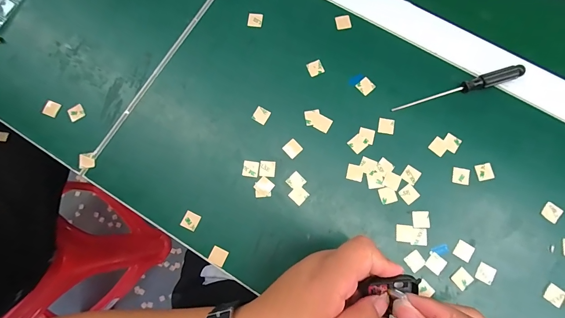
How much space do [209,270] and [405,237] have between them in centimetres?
29.0

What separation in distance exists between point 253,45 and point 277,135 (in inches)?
4.11

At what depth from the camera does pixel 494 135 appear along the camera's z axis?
29.4 cm

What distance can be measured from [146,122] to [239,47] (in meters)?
0.126

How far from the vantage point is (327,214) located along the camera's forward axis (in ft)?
0.957

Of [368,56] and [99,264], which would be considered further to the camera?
[99,264]

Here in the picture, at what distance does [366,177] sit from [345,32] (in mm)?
158

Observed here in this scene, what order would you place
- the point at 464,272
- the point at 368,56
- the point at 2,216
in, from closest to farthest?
the point at 464,272 → the point at 368,56 → the point at 2,216

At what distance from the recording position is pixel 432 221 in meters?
0.286

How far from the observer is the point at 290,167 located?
0.991 ft

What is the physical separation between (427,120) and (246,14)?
0.224m

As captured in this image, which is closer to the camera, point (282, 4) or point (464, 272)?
point (464, 272)

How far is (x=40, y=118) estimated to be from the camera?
1.076 ft

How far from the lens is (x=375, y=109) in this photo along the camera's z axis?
0.308 m

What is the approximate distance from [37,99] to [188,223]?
21.6 centimetres

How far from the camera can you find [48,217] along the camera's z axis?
51.4cm

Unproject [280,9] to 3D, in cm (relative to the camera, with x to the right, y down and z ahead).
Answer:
(-0.2, -16.6, 33.7)

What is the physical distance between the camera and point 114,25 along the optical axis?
34.7cm

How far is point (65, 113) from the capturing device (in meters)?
0.324

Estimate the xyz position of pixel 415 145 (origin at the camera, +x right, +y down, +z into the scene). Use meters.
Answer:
(0.133, -0.014, 0.300)

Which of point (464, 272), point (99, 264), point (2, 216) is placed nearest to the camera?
point (464, 272)

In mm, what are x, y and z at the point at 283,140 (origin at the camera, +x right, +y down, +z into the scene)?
(1, -19, 308)

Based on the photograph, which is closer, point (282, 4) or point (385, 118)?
point (385, 118)
